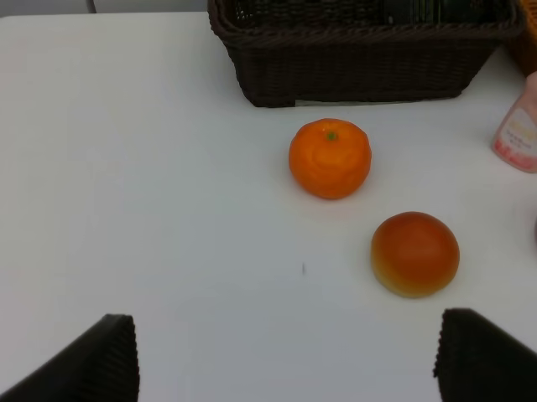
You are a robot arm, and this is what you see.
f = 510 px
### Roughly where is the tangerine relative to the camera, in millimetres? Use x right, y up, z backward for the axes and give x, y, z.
(47, 38, -412)

